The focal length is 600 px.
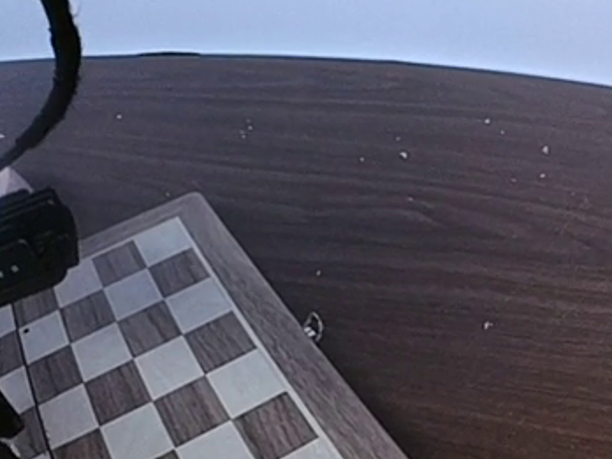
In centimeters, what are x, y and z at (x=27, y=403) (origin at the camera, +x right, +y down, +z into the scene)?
(-14.8, 8.9, 28.3)

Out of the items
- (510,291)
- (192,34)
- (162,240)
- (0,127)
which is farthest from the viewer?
(192,34)

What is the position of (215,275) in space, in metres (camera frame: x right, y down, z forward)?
(-0.052, 0.026, 0.341)

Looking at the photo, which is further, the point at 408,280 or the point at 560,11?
the point at 560,11

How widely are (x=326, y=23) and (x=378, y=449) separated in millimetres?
474

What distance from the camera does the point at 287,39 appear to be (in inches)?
24.81

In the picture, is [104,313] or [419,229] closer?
[104,313]

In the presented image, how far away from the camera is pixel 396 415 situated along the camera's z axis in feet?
0.934

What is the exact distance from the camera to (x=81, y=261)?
362mm

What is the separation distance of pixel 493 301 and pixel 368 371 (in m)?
0.087

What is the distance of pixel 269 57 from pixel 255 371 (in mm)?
412

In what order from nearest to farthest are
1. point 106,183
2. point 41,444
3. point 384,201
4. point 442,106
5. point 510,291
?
point 41,444 → point 510,291 → point 384,201 → point 106,183 → point 442,106

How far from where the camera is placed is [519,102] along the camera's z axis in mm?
496

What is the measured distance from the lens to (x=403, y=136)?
1.545 ft

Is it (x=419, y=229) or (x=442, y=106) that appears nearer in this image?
(x=419, y=229)

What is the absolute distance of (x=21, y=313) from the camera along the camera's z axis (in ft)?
1.094

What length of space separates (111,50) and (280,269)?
1.582 feet

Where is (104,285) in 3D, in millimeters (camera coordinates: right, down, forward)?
(-121, 32, 344)

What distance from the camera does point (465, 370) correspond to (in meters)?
0.300

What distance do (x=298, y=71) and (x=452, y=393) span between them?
38.7cm

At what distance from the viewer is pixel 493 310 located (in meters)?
0.328

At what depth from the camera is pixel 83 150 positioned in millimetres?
517

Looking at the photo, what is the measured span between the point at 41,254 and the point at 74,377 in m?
0.143
